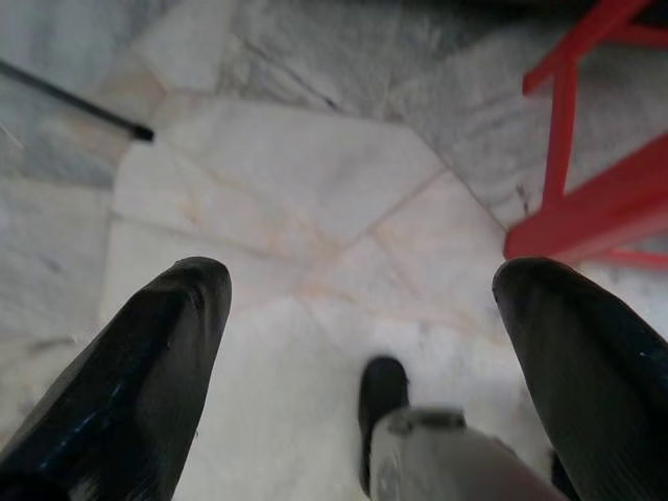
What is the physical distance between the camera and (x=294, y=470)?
0.60m

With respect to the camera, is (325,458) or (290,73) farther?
(290,73)

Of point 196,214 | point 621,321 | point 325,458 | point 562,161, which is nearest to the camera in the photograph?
point 621,321

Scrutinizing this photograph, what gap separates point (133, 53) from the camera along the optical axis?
74.4cm

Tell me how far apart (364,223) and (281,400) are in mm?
291

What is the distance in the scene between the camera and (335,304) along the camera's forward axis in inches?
25.18

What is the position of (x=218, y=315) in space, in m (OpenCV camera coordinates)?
(-0.026, 0.014, 0.094)

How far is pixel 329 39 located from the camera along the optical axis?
712 mm

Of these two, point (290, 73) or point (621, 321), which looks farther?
point (290, 73)

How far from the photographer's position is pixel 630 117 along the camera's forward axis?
66.3 centimetres

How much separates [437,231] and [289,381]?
0.32m

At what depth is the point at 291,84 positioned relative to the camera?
703 millimetres

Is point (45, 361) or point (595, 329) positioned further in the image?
point (45, 361)

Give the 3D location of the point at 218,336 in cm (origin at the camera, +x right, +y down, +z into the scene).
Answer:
(-2.7, 1.9, 9.7)

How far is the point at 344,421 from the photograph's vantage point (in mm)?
612

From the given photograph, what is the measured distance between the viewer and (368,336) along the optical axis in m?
0.63

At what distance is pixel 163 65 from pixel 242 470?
0.67 meters

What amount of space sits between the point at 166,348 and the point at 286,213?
0.61 meters

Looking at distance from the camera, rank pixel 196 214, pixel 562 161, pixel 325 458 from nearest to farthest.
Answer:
pixel 562 161 < pixel 325 458 < pixel 196 214

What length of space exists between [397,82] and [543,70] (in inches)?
8.60

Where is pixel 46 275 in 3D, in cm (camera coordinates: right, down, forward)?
(-45.9, 3.6, 67.3)

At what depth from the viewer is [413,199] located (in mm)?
660

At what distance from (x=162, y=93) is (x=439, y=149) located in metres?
0.47
